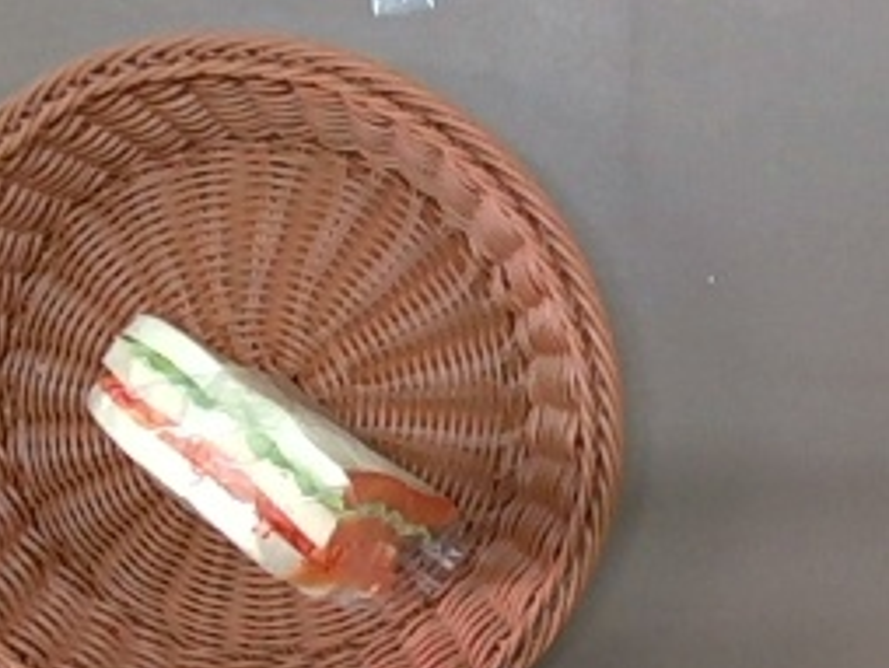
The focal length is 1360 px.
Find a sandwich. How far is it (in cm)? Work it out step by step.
Position in the image: (267, 456)
Opposite edges: (228, 537), (311, 411)
Apparent size = √((311 - 228)² + (537 - 411)²) = 151 px
True size ≈ 5.4 cm
Distance = focal length · true size / apparent size = 1360 · 5.4 / 151 = 48.6 cm
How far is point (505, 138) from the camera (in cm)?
55.9
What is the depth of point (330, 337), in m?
0.56
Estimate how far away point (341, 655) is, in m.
0.58
